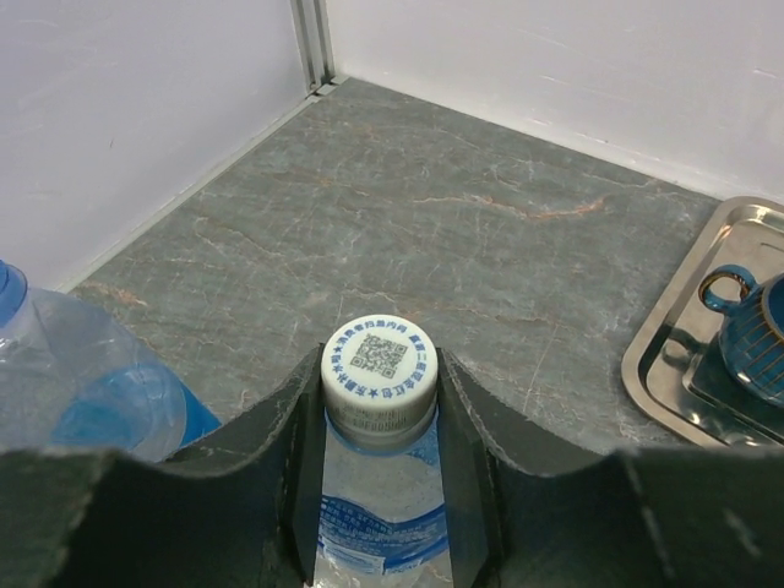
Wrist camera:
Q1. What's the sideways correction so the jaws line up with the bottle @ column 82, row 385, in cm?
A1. Maybe 10.6 cm to the left.

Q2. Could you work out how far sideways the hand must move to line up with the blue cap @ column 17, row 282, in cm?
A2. Roughly 11.1 cm to the left for the blue cap @ column 17, row 282.

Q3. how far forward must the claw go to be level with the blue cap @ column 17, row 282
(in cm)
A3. Roughly 1.6 cm ahead of the tips.

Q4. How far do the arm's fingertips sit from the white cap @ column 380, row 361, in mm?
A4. roughly 29 mm

